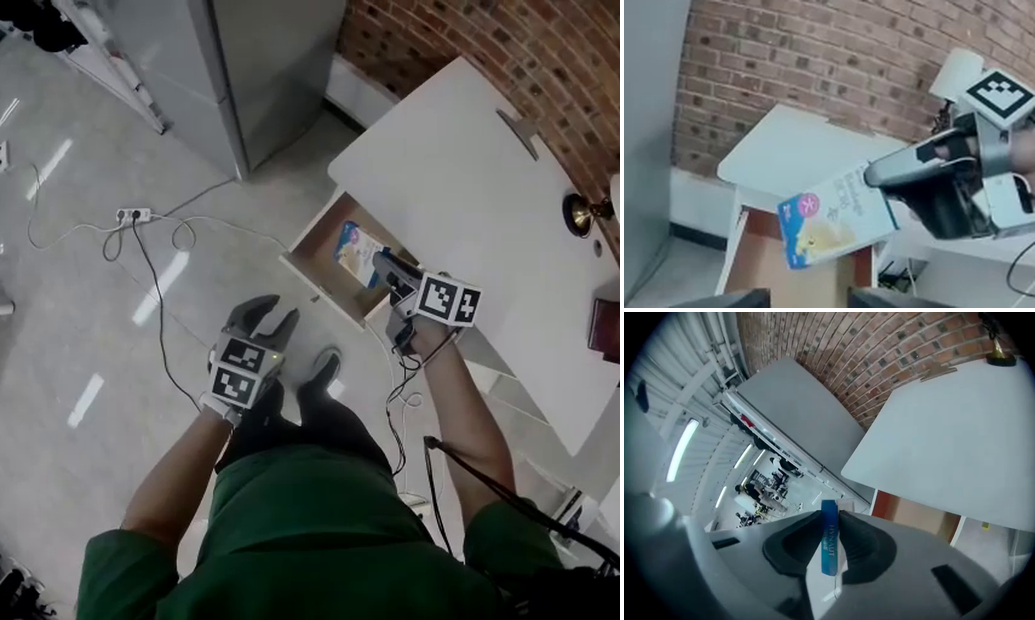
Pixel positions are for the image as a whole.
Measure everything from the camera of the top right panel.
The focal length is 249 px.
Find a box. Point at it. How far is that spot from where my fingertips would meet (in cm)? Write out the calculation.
Where the fingertips would meet: at (820, 275), depth ≈ 11.0 cm
Box: at (832, 220), depth ≈ 26.6 cm
Ahead = object depth - fingertip depth = 26.6 - 11.0 = 15.6 cm
Right of the fingertips ≈ 2.4 cm
Down from the fingertips ≈ 1.2 cm
Straight-line distance = √(ahead² + right² + down²) = √(15.6² + 2.4² + 1.2²) = 15.8 cm
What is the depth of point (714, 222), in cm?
109.5
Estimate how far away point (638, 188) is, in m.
0.742
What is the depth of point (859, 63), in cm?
85.2
